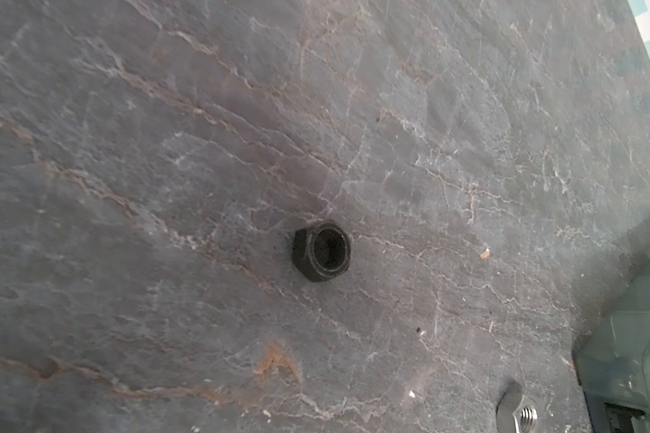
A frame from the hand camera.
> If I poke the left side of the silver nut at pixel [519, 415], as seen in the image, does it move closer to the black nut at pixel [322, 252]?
no
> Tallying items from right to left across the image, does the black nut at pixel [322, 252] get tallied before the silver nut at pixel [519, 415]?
no
